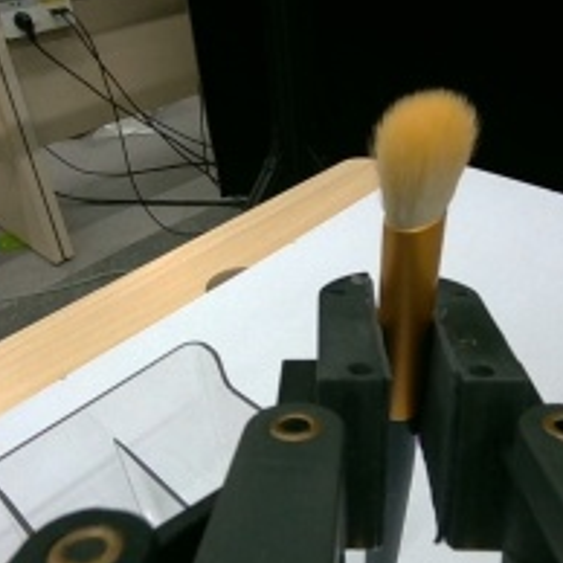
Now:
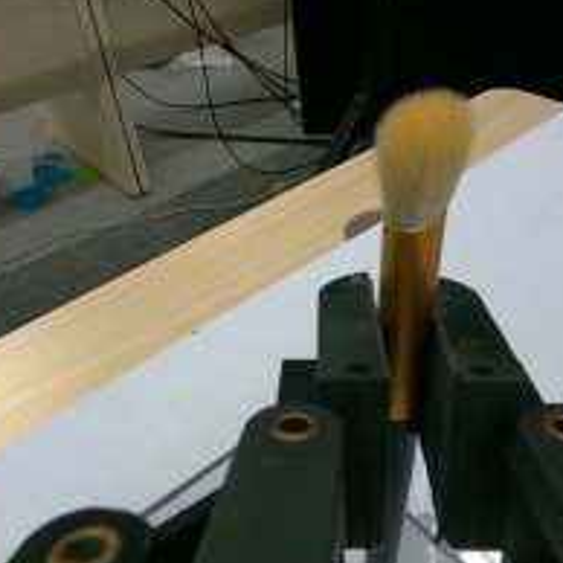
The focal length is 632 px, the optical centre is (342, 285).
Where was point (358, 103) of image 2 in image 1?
[268, 166]
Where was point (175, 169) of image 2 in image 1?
[98, 235]
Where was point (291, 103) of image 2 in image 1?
[208, 168]
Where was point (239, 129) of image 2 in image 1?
[160, 194]
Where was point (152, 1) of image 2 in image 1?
[67, 79]
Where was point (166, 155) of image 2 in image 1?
[90, 222]
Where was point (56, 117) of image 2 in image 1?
out of view
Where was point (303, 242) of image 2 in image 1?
[170, 299]
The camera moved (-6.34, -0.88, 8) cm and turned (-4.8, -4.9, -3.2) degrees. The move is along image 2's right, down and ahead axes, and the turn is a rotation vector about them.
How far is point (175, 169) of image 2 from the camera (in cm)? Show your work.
Same point in image 1: (98, 235)
Lens distortion: small
Without the rotation = (98, 235) rotated by (4.8, 4.9, 3.2) degrees = (161, 172)
Shift in x = 161 - 175 = -14 px
Pixels from centre = 161 - 342 = -181 px
Depth = (focal length * move right - pixels from centre * move ahead) / shift = (632 * (-6.34) - (-181) * 8) / (-14) = (-4006.88 - (-1448)) / (-14) = -2558.88 / (-14) = 182.8 cm
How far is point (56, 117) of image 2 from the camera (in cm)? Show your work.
Same point in image 1: out of view, so can't triangulate
Depth by eye: about 183.1 cm
